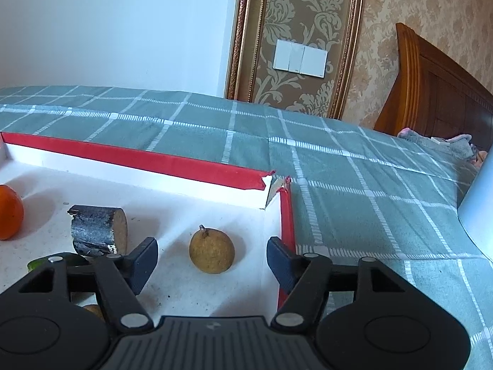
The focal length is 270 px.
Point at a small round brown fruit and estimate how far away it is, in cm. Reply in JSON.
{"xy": [212, 250], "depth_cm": 15.7}
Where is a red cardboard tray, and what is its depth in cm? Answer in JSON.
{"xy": [152, 161], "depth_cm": 22.7}
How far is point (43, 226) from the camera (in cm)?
17.8
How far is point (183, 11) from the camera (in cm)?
65.5
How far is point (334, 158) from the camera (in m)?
0.347
